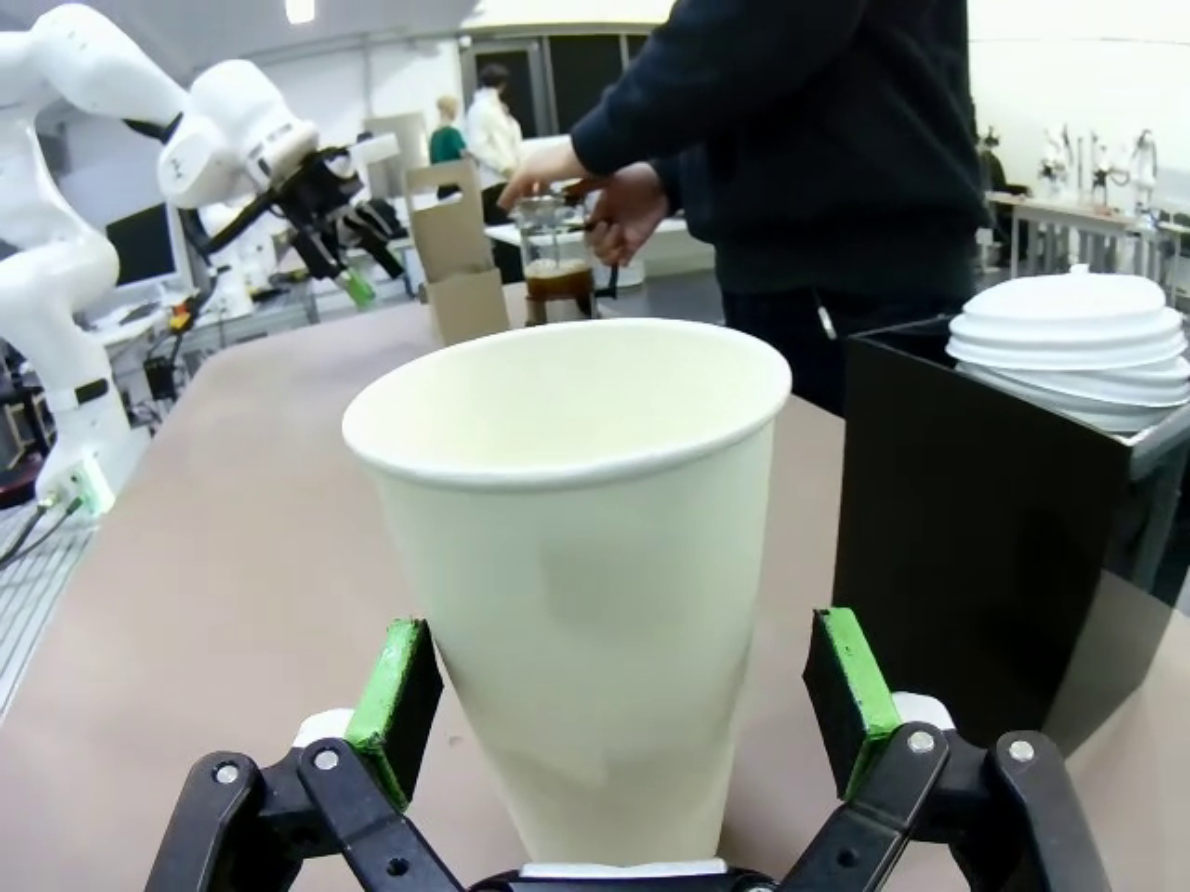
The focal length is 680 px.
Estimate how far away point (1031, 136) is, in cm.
522.7
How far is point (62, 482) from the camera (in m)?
0.751
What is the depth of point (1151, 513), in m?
0.144
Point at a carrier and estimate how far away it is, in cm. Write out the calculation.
Position in the image: (450, 251)
Endpoints: (421, 259), (490, 243)
Size in the image = sqrt((490 - 421)^2 + (259 - 243)^2) = 71 px
Real size ≈ 9.0 cm
Distance = focal length * real size / size in the image = 680 * 9.0 / 71 = 86.2 cm
